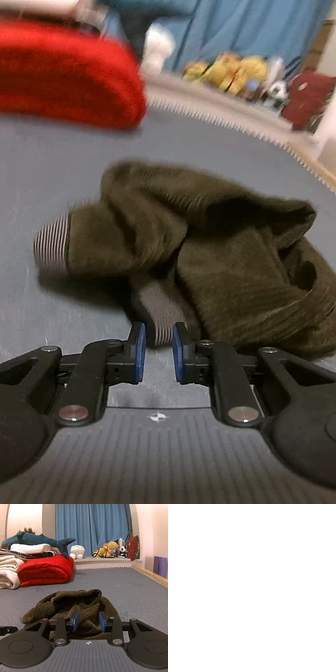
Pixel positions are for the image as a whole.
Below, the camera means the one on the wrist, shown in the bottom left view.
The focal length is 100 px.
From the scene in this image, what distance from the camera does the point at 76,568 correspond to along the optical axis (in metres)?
1.334

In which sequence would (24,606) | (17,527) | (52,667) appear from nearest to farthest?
(52,667) → (24,606) → (17,527)

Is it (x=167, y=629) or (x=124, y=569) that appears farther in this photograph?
(x=124, y=569)

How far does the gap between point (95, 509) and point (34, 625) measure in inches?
87.97

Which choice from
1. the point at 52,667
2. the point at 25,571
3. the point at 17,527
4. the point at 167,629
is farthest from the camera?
the point at 17,527

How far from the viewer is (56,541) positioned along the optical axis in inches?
36.26

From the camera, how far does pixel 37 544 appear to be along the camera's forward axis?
36.00 inches

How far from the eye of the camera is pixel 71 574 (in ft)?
2.900

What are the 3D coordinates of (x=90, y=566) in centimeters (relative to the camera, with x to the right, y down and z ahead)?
(9.6, -29.9, 131.9)

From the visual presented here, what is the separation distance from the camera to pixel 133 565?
1.210 m

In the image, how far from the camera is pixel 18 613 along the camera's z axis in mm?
463

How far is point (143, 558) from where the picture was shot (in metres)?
1.198

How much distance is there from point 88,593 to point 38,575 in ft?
2.140

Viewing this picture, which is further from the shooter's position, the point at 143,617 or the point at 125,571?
the point at 125,571

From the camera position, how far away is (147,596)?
0.501 m

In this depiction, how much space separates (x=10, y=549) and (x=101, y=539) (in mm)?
1570

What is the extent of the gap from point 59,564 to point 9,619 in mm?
584

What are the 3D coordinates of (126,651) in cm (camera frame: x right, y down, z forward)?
(2.5, 3.8, 4.5)

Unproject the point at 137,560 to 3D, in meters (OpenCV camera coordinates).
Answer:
(0.780, -0.416, 1.217)

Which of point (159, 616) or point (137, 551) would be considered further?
point (137, 551)

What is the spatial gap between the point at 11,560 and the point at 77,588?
82.1 centimetres

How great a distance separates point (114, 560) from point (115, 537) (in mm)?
813

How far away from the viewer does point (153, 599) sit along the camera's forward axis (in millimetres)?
456
